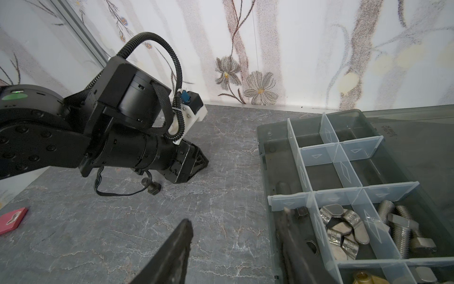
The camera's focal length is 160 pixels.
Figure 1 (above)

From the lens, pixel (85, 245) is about 31.0 centimetres away.
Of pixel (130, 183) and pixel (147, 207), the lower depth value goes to pixel (147, 207).
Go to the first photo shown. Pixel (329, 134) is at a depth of 29.1 centimetres.
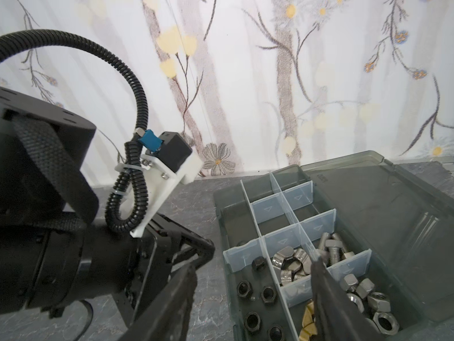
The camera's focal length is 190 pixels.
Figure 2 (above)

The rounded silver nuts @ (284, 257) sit 29.9 centimetres from the camera.
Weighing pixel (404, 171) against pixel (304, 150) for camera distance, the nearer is pixel (404, 171).
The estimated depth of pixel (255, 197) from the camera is 43.5 centimetres.
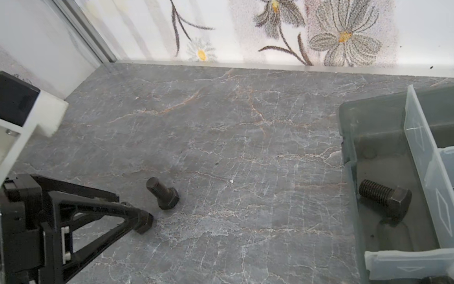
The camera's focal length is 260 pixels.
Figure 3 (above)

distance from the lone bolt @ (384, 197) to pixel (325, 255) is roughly 7.1 centimetres
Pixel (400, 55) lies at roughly 34.8 centimetres from the camera.
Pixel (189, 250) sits 28.1 centimetres from the camera.
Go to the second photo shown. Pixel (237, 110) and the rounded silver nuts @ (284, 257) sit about 32.9 centimetres from each other.
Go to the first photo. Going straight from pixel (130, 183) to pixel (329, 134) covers 44.5 centimetres.
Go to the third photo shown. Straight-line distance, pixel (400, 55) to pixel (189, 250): 35.8 centimetres.
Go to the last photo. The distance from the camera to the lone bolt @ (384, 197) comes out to 21.5 centimetres.
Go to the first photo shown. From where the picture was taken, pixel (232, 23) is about 37.5 centimetres away.
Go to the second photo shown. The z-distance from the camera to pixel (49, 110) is 13.1 centimetres.
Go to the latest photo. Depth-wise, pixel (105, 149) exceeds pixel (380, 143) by 19.9 centimetres.
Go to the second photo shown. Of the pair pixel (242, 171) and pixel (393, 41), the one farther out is pixel (242, 171).
